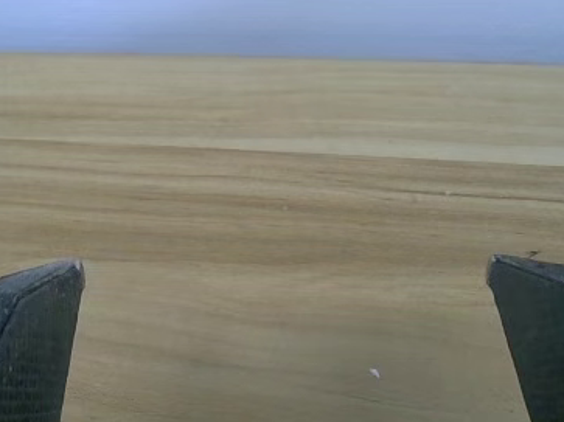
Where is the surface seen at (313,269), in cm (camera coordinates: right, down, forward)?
(0.9, 1.8, 19.4)

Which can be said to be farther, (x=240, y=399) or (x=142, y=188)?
(x=142, y=188)

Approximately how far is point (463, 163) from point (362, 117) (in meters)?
0.049

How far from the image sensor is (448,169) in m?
0.229

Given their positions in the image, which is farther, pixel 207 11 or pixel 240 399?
pixel 207 11

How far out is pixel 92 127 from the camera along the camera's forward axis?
0.268m

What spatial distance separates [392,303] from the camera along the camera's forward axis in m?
0.183

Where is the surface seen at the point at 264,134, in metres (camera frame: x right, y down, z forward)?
(-0.008, -0.031, 0.253)

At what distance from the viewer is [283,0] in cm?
28.5

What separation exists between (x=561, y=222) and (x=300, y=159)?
0.093 metres

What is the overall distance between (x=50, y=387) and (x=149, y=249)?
0.123 meters

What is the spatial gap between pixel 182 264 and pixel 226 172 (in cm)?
4.8

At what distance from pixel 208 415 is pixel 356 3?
19.8cm

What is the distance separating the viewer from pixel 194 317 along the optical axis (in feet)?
0.598

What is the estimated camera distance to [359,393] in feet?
0.527

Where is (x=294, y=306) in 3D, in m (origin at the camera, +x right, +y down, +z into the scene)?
(0.003, 0.029, 0.184)

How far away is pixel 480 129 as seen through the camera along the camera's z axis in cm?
24.8

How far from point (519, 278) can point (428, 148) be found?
0.488ft

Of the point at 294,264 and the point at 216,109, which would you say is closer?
the point at 294,264

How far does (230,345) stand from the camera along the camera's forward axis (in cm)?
17.4

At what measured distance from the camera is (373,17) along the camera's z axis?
0.923 ft
